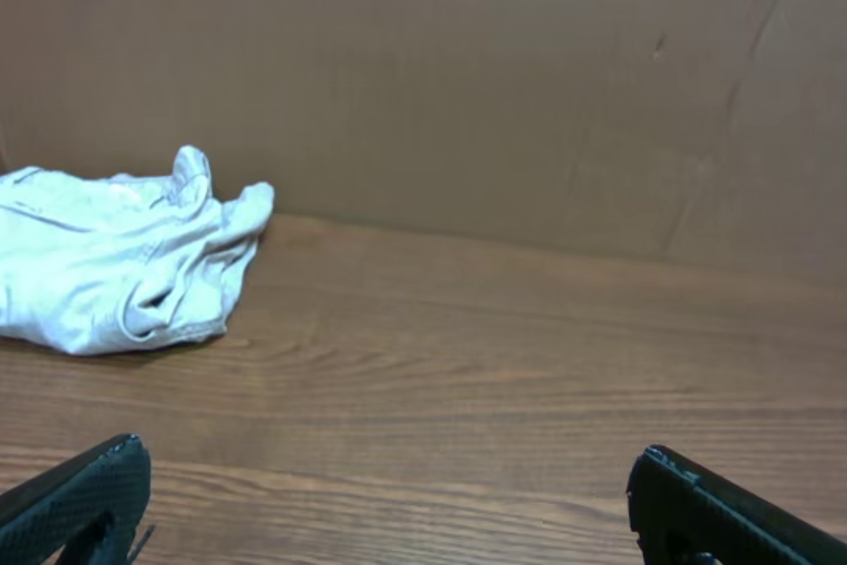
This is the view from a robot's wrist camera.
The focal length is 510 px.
Distance from the jaw tips to the cloth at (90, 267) along the approach axis? (in m) Just the number.
0.272

Relative to the gripper, how far over to the left or right is the cloth? (in m) Just the number. Use signs: + is right.
-0.227

